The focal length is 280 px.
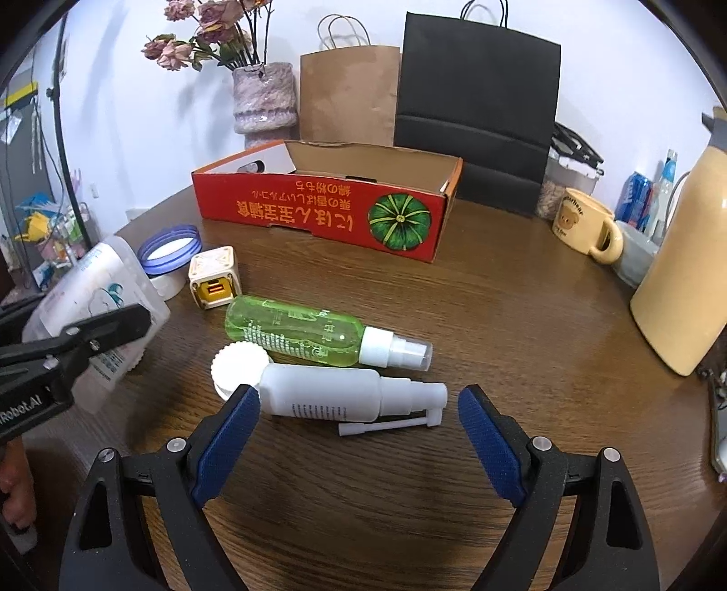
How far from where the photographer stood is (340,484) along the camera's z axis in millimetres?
117

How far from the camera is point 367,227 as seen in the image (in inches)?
10.21

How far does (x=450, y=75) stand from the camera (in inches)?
11.56

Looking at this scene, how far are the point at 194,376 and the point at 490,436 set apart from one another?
0.172 m

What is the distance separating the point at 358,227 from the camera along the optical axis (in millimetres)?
263

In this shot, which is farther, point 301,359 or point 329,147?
point 329,147

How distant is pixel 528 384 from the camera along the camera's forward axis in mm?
160

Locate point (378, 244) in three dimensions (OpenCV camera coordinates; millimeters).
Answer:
(19, -62, 266)

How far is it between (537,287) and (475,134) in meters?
0.266

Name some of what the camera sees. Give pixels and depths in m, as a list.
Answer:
- white bottle [327, 398]: 0.128 m
- green bottle [296, 332]: 0.157 m

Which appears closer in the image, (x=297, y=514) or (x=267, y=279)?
(x=297, y=514)

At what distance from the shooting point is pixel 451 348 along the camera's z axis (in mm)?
184

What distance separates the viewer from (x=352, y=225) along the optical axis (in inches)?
10.36

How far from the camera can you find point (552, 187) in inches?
13.88

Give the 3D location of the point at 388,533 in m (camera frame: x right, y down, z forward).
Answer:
(0.014, 0.105, 0.098)

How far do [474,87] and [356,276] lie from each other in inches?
13.91

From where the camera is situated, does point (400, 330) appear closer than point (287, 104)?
Yes

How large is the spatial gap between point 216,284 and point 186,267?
6.4cm
